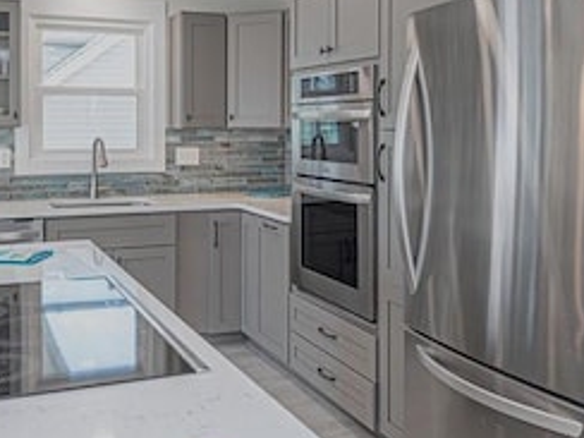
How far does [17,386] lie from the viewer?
134cm

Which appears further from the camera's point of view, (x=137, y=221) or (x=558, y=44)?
(x=137, y=221)

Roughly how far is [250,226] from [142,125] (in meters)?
1.03

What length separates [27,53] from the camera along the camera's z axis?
13.8 feet

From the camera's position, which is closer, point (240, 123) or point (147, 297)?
point (147, 297)

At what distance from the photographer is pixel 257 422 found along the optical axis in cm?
120

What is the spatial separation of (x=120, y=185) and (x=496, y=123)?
10.2 ft

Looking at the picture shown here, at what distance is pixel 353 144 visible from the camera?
3.11m

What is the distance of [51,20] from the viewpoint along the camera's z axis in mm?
4239

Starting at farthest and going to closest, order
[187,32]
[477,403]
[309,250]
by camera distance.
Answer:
1. [187,32]
2. [309,250]
3. [477,403]

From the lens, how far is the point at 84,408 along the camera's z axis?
1245 mm

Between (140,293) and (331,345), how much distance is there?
1572 millimetres

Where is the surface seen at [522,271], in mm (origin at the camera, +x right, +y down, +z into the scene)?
(560, 124, 1843)

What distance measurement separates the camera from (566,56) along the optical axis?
171 centimetres

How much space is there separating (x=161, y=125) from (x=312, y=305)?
1.73 metres

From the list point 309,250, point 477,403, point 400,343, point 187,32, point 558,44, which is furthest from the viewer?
point 187,32

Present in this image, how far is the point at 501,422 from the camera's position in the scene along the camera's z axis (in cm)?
196

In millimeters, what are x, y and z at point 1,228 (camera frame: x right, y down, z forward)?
(-1534, 47, 3718)

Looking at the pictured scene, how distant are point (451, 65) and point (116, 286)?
3.77 ft

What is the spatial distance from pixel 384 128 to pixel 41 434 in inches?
80.7

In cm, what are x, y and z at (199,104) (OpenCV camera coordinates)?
(-58, -72, 445)

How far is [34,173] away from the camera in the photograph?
14.2 ft

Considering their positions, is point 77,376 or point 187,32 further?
point 187,32
